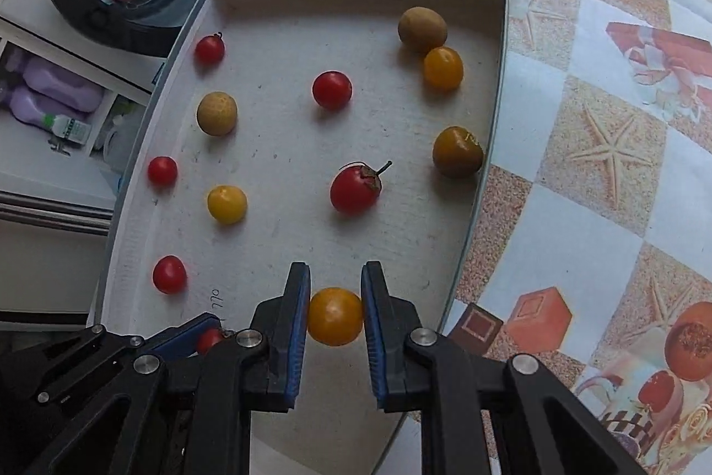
Query: In the photo, is the white shallow tray located at column 291, row 23 further right or further left than the small brown fruit located at column 422, row 28?
(a) left (b) right
Result: (a)
Query: Do you think the red cherry tomato located at column 330, row 89 is too wide for the gripper fingers if they open to 50 mm?
(a) No (b) Yes
Result: (a)
Query: Imagine sliding the small brown fruit located at column 422, row 28 to where the red cherry tomato located at column 330, row 89 is: how far left/right, up/down and forward/back does it go, by the camera's axes?
(a) right: 46 mm, then up: 29 mm, then forward: 15 mm (b) left: 46 mm, then up: 29 mm, then forward: 15 mm (c) left: 46 mm, then down: 29 mm, then forward: 15 mm (d) right: 46 mm, then down: 29 mm, then forward: 15 mm
Result: (c)
